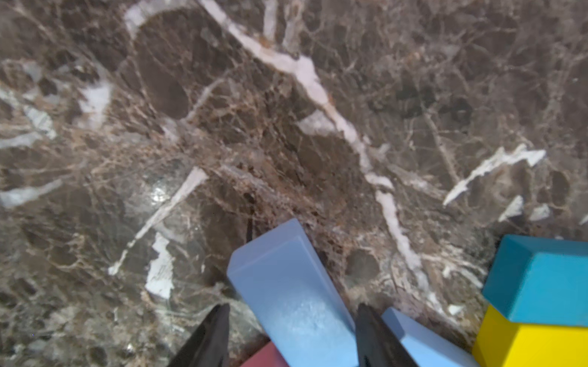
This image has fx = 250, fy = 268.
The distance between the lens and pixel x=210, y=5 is 77 mm.
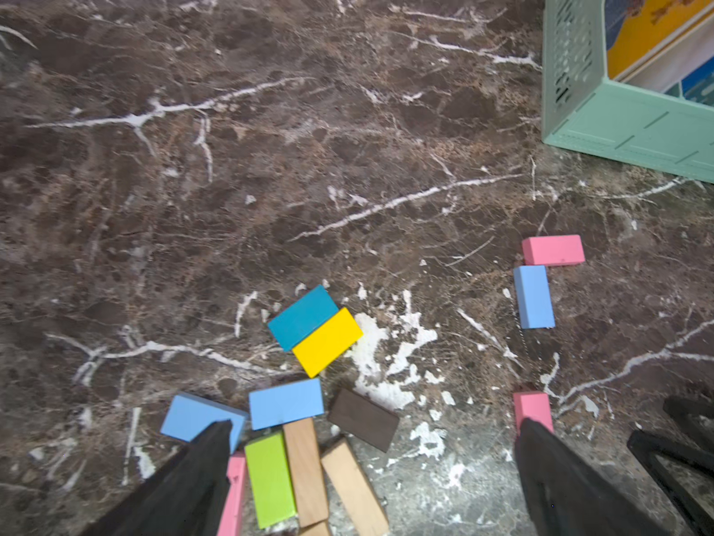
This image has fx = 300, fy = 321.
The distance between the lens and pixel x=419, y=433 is 280 mm.
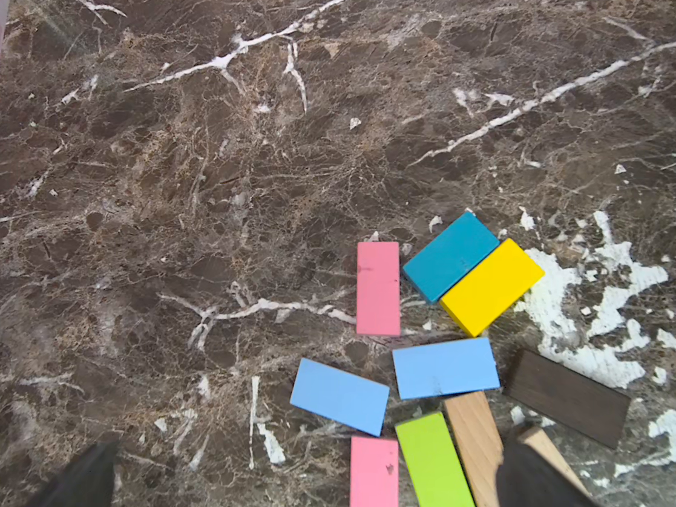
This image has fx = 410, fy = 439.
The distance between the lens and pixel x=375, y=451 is 256 mm.
